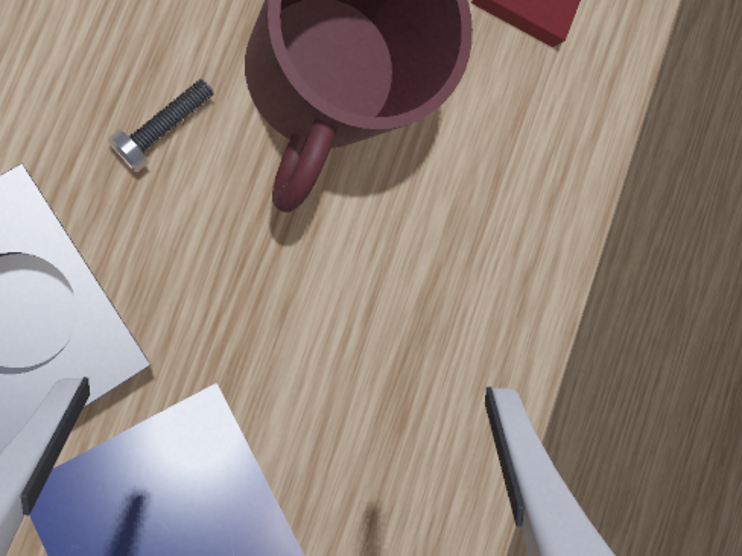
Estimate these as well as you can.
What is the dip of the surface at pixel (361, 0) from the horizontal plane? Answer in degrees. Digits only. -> 86
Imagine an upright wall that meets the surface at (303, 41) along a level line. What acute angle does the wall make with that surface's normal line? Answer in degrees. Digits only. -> 0
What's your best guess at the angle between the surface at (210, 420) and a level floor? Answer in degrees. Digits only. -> 15
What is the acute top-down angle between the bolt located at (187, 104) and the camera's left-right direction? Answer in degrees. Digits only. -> 42
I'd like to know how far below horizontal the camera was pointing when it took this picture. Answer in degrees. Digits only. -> 73
